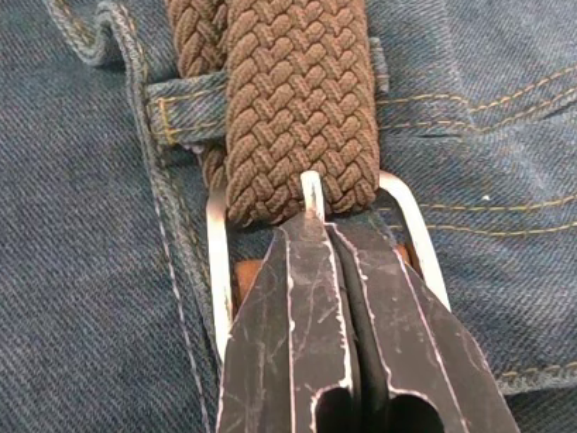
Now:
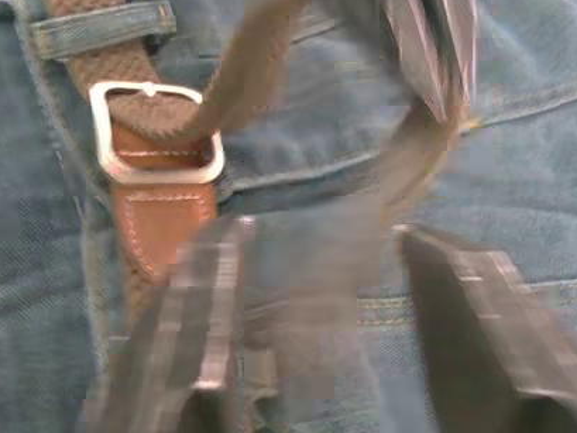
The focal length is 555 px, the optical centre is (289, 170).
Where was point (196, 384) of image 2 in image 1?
on the gripper
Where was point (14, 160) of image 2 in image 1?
[102, 321]
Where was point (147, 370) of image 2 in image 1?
on the gripper
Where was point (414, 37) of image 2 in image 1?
moved
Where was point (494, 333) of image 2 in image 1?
on the gripper
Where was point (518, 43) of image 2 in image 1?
out of view
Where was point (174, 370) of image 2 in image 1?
on the gripper
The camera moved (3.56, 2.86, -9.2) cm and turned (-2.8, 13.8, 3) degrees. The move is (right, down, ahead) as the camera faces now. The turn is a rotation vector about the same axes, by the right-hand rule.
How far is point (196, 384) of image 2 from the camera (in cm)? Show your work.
In image 1: it moves with the camera, so can't triangulate
Depth by eye ≈ 6.0 cm
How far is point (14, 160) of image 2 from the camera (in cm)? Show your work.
In image 1: (102, 321)
Lens distortion: small
With the camera's turn undone = (102, 321) rotated by (2.8, -13.8, -3) degrees = (-51, 323)
Disparity in y = 323 - 160 = 163 px
Pixels from centre = 323 - 170 = 153 px
Depth = (focal length · move down - pixels from centre · move ahead) / disparity = (555 · 2.86 - 153 · (-9.2)) / 163 = (1587.3 - (-1407.6)) / 163 = 2994.9 / 163 = 18.4 cm
